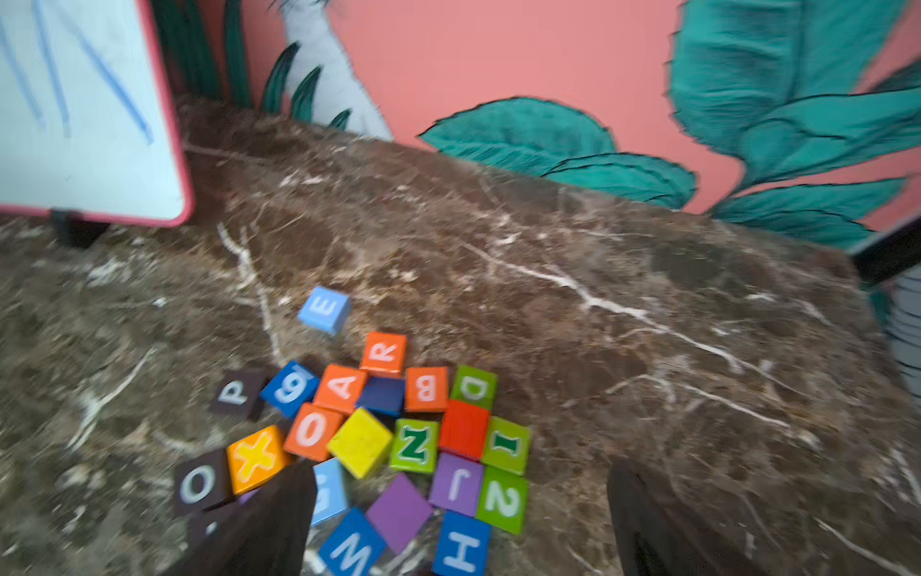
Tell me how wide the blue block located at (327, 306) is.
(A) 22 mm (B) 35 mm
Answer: (B) 35 mm
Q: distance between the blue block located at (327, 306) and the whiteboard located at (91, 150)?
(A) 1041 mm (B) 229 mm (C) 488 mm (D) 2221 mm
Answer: (B) 229 mm
